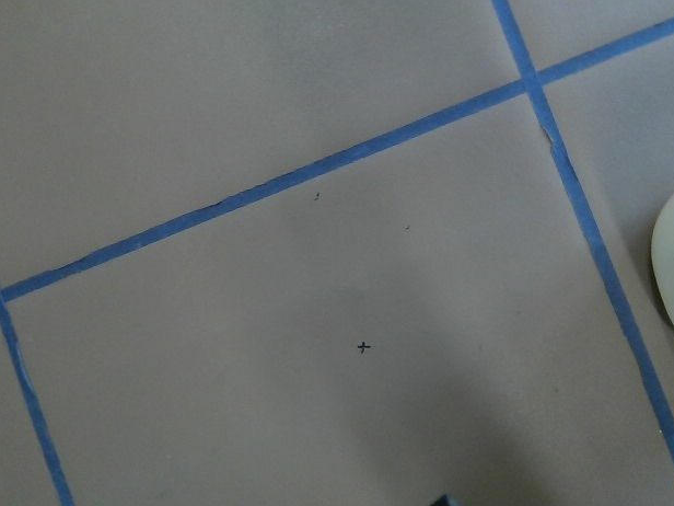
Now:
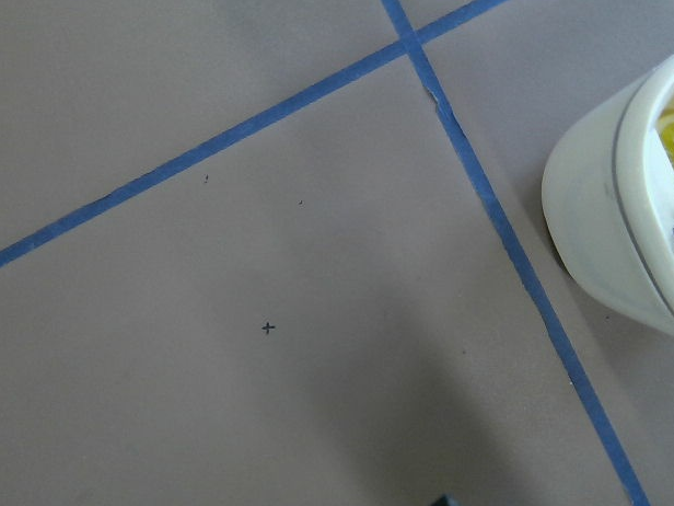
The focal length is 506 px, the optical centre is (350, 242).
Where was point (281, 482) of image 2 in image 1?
out of view
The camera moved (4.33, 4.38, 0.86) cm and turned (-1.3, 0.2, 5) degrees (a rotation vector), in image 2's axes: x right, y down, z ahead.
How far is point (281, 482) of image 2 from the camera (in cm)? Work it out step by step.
Match in image 1: out of view, so can't triangulate
Estimated depth ≈ 33.5 cm
